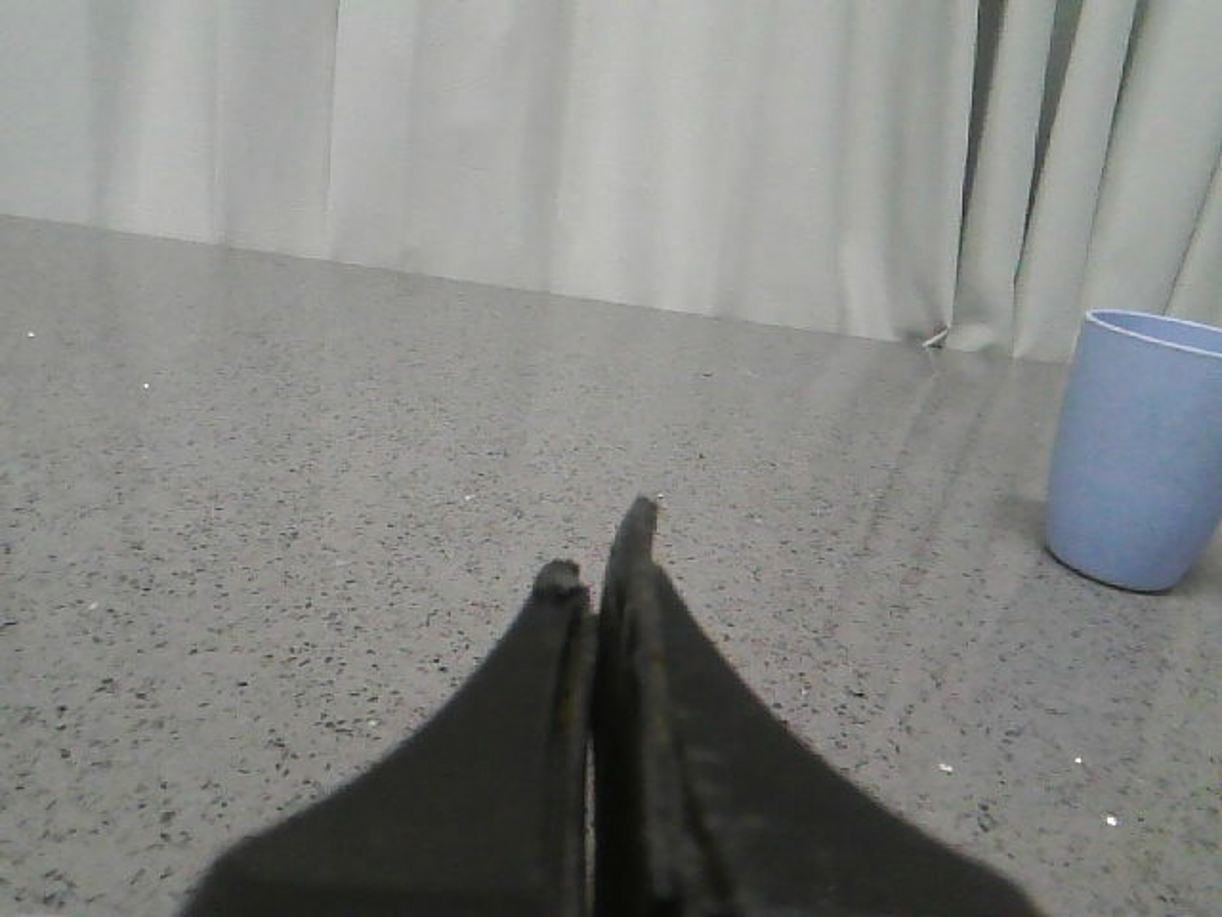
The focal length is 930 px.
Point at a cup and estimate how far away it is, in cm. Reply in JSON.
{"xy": [1144, 453], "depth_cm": 36.9}
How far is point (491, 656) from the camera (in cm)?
9.4
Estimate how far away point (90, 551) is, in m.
0.311
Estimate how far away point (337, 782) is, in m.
0.228
